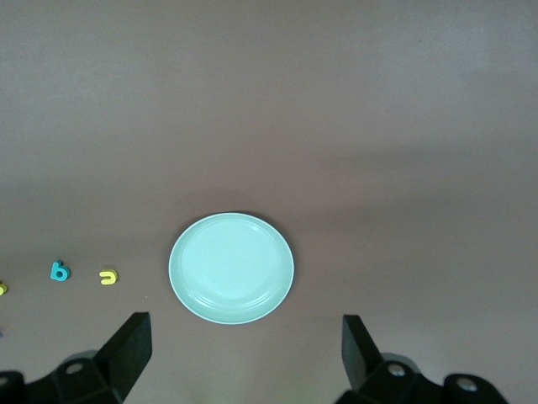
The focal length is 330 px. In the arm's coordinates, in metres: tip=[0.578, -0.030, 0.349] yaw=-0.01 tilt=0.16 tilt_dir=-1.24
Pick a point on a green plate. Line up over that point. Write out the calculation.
Green plate: pixel (231, 267)
Where the gripper would land: (249, 182)
Gap right in the image: about -0.034 m
Gap up in the image: about -0.142 m
Image right, in the arm's axes = (cos(yaw), sin(yaw)) = (cos(-0.01), sin(-0.01)) = (1.000, -0.010)
Image up, in the arm's axes = (-sin(yaw), cos(yaw)) = (0.010, 1.000)
Move = gap right * image right + gap up * image up = -0.034 * (1.000, -0.010) + (-0.142) * (0.010, 1.000) = (-0.035, -0.142) m
New position = tip + move = (0.578, -0.030) + (-0.035, -0.142) = (0.543, -0.172) m
Length of the move = sqrt((-0.035)^2 + (-0.142)^2) = 0.146 m
Already lined up (within 0.02 m)? 0.146 >= 0.02, so no
